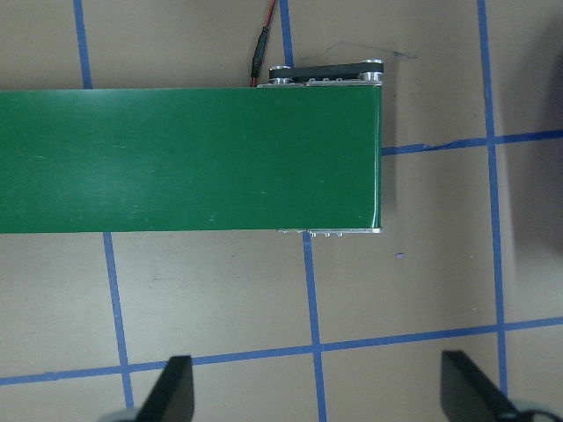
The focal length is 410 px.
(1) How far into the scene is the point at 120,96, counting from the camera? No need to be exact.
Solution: ~43 centimeters
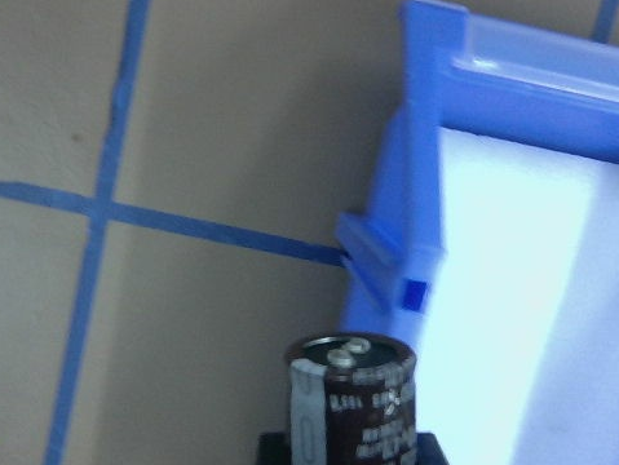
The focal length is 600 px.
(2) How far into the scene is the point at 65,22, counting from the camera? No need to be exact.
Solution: ~29 centimeters
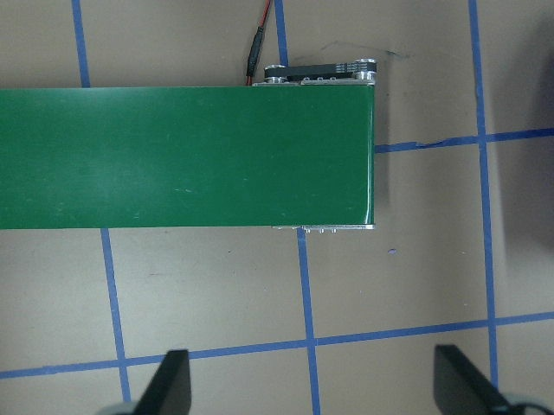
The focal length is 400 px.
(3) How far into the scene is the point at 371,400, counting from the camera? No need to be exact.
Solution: ~53 centimeters
